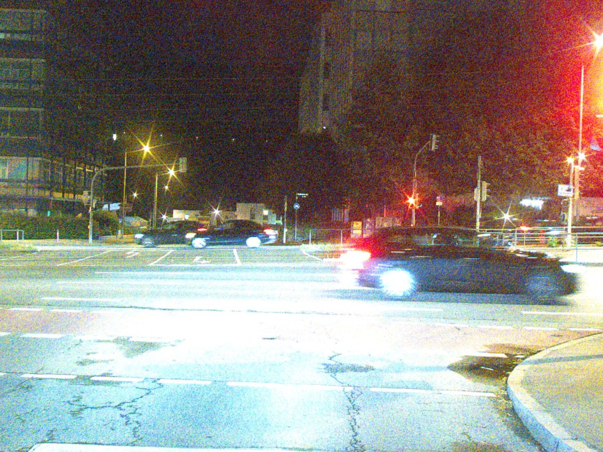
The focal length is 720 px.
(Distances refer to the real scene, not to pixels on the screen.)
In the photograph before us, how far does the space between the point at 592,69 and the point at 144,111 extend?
116 feet

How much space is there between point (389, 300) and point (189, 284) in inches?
200

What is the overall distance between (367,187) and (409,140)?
490 cm

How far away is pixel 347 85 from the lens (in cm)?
6510

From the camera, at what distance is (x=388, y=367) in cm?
795

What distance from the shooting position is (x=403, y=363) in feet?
27.0

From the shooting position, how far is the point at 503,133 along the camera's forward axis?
173 feet

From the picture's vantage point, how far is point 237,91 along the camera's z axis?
31.1m

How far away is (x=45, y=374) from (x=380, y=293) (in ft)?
28.4

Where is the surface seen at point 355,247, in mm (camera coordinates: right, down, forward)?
(1102, 422, 14799)

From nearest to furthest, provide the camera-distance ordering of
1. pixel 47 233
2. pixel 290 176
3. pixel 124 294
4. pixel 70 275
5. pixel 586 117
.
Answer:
1. pixel 124 294
2. pixel 70 275
3. pixel 586 117
4. pixel 47 233
5. pixel 290 176

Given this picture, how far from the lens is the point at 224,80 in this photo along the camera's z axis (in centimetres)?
2750

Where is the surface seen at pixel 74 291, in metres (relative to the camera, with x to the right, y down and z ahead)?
(-4.79, 1.32, 15.13)

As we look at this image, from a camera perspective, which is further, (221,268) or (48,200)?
(48,200)

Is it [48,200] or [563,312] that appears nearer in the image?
[563,312]

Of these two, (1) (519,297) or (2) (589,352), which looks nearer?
(2) (589,352)

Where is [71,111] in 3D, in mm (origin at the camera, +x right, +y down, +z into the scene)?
(-20505, -9728, 63664)

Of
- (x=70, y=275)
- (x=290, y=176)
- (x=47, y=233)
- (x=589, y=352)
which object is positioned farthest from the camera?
(x=290, y=176)

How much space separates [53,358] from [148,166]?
148ft

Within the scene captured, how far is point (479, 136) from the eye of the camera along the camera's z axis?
172ft

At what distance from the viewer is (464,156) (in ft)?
176

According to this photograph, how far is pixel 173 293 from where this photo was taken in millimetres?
14974

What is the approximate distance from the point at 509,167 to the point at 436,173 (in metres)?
6.78
